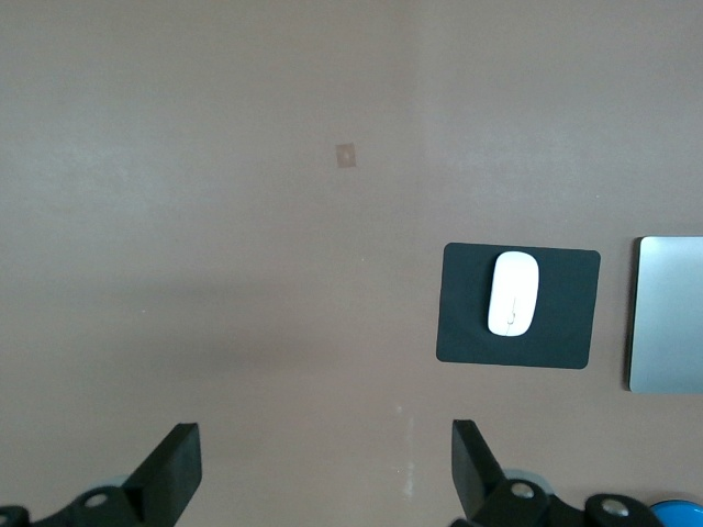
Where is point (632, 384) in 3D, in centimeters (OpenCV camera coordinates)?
(37.3, 15.7, 56.8)

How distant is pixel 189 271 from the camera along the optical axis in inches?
22.57

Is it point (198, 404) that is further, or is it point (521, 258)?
point (198, 404)

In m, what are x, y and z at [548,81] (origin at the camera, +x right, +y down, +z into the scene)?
(0.243, -0.234, 0.530)

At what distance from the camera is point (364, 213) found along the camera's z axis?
1.827 feet

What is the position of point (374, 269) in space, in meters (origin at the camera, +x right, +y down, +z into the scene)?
(0.025, 0.002, 0.565)

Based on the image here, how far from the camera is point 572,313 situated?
22.22 inches

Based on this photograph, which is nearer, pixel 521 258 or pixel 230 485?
pixel 521 258

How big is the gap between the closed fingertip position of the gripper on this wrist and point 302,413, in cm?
45.5

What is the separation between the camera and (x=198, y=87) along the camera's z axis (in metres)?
0.544

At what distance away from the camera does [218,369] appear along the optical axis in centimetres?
58.9

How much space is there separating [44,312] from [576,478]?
778 mm

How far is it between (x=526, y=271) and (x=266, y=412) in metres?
0.401

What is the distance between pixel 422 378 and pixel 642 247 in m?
0.332

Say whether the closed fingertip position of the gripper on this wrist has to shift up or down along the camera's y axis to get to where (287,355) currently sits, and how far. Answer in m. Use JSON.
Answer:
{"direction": "down", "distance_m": 0.057}

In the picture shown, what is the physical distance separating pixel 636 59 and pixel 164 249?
2.137 ft

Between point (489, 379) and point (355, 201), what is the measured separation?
302 mm

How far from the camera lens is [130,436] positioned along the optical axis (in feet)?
1.985

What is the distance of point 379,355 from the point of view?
57.9 centimetres

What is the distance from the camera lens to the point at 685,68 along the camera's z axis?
52.3 cm

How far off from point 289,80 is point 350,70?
7.9 cm

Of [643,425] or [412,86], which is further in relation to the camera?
[643,425]

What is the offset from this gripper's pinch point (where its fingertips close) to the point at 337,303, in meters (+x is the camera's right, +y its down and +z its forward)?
(-0.013, -0.015, 0.408)

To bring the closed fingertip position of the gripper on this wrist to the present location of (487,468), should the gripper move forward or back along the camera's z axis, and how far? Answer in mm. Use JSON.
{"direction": "back", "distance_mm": 48}

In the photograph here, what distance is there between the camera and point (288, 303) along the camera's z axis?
574 millimetres
